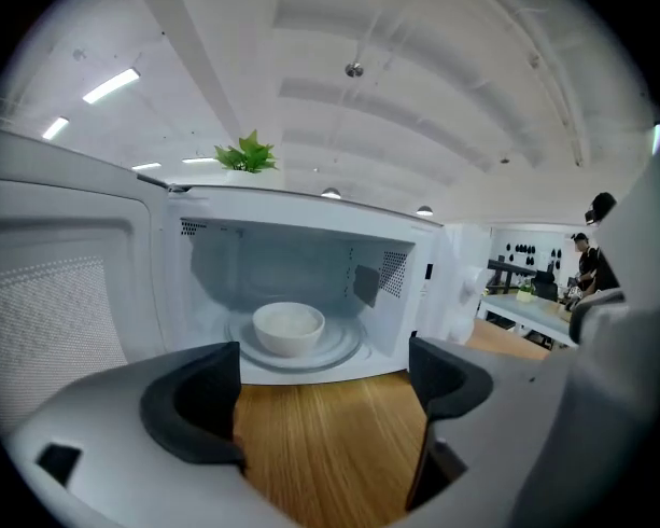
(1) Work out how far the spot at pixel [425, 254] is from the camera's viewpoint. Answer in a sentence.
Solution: Relative to the camera, the spot at pixel [425, 254] sits at a depth of 206 millimetres.
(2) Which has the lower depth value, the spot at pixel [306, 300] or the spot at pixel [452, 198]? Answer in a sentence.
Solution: Looking at the spot at pixel [306, 300] and the spot at pixel [452, 198], the camera sits closer to the spot at pixel [306, 300].
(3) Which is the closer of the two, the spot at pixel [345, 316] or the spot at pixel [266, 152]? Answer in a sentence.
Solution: Of the spot at pixel [345, 316] and the spot at pixel [266, 152], the lower depth value goes to the spot at pixel [266, 152].
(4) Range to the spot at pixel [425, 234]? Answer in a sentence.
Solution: The distance between the lens and the spot at pixel [425, 234] is 201 millimetres.
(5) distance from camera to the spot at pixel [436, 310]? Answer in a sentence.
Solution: The spot at pixel [436, 310] lies at roughly 204 millimetres from the camera.
